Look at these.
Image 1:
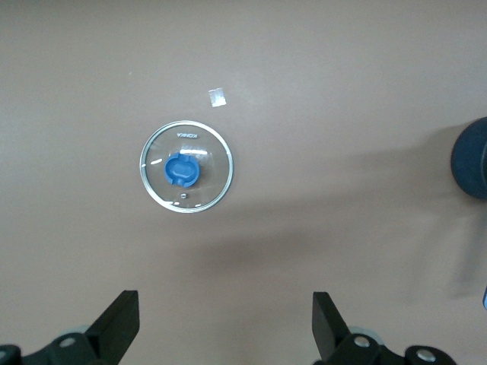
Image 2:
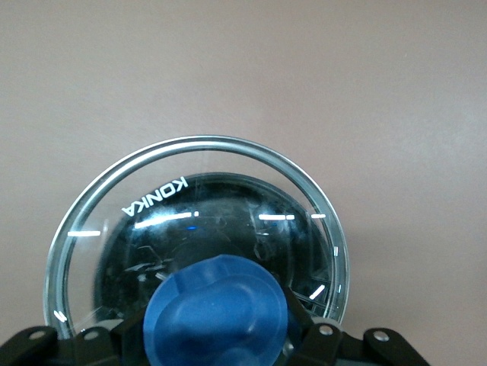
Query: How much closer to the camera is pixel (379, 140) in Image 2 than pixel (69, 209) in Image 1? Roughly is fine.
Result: 257 mm
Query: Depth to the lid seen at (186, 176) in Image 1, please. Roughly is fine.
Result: 509 mm
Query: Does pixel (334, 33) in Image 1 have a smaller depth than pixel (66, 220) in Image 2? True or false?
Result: False
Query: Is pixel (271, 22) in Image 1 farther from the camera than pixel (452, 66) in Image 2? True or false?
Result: True
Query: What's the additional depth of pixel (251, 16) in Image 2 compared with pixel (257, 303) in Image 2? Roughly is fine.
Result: 179 mm
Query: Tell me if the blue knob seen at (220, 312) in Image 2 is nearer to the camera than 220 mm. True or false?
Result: True
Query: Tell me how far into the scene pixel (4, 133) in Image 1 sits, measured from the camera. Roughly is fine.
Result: 547 mm
